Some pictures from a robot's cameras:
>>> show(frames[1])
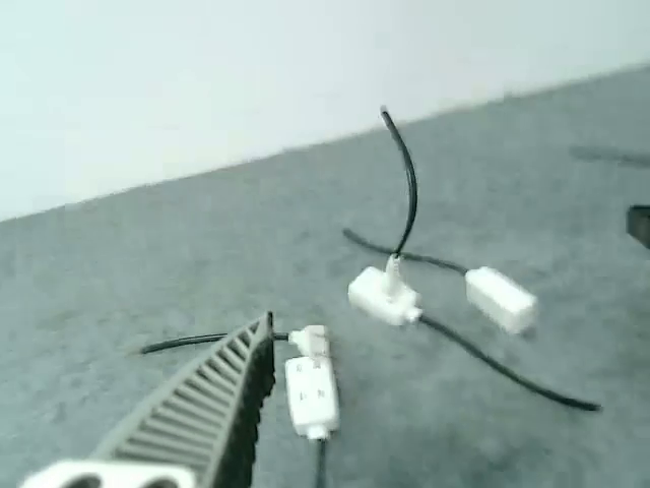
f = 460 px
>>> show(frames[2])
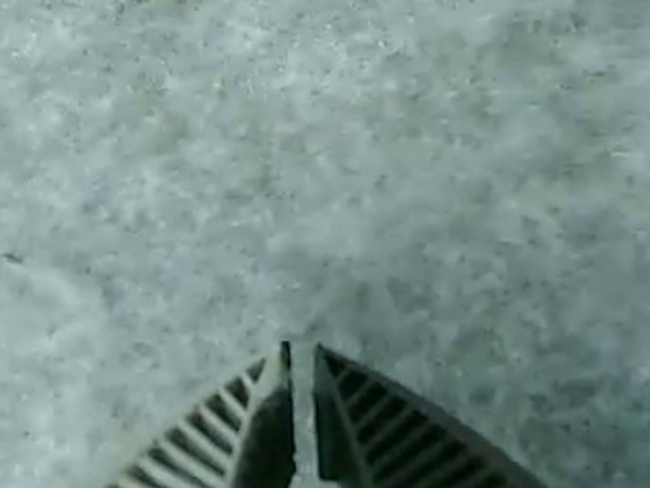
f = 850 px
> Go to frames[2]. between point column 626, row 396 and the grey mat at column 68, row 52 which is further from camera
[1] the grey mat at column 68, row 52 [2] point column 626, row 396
[1] the grey mat at column 68, row 52
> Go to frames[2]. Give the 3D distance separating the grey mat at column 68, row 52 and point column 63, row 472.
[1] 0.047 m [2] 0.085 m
[2] 0.085 m
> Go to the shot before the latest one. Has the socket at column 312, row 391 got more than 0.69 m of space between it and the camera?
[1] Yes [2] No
[2] No
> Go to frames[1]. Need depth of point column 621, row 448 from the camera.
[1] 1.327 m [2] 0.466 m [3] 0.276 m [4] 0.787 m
[3] 0.276 m
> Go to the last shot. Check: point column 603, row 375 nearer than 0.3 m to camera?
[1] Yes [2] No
[1] Yes
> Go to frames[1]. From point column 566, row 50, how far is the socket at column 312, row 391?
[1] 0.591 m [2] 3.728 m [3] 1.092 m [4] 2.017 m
[1] 0.591 m
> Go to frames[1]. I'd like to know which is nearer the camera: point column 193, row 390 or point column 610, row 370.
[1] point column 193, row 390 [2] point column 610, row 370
[1] point column 193, row 390
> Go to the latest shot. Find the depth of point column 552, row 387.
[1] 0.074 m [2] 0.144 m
[2] 0.144 m
